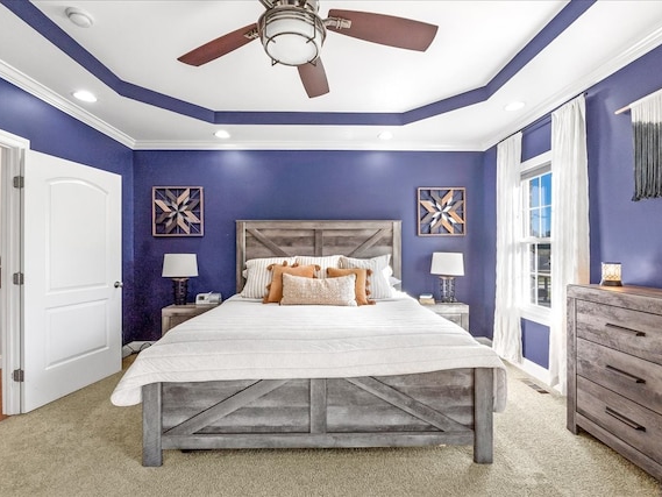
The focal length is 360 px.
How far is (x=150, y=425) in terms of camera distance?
1.98m

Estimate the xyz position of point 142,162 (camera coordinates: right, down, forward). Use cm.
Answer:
(-227, -104, 428)

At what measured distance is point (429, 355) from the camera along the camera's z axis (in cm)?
202

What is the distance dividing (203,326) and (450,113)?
289 centimetres

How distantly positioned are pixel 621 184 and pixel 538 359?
1.78m

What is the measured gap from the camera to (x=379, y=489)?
6.03ft

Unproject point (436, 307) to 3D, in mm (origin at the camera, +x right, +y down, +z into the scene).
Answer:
(1123, 630, 3785)

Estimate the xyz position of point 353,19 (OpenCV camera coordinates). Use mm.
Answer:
(112, -1160, 1803)

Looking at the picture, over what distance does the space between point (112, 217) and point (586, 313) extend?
13.3 ft

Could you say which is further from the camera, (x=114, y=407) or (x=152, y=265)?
(x=152, y=265)

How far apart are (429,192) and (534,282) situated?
153 centimetres

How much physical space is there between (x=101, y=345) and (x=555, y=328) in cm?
408

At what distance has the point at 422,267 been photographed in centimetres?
436

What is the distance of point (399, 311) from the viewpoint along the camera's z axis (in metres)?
2.85

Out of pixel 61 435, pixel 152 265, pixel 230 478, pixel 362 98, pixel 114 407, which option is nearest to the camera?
pixel 230 478

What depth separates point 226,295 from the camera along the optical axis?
4287 millimetres

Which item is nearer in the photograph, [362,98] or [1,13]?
[1,13]

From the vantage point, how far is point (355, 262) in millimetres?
3765

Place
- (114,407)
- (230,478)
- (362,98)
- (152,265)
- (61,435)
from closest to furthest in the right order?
(230,478) < (61,435) < (114,407) < (362,98) < (152,265)

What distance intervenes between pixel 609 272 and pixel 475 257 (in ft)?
7.01

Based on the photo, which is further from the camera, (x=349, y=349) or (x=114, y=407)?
(x=114, y=407)

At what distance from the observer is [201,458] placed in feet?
6.89

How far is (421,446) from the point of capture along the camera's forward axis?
7.05 ft
